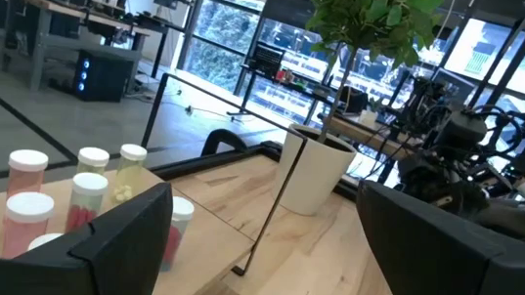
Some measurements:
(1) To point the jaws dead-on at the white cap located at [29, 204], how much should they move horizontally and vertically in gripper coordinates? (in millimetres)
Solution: 144 millimetres left, then 53 millimetres down.
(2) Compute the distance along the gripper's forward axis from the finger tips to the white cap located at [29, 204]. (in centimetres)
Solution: 8.0 centimetres.
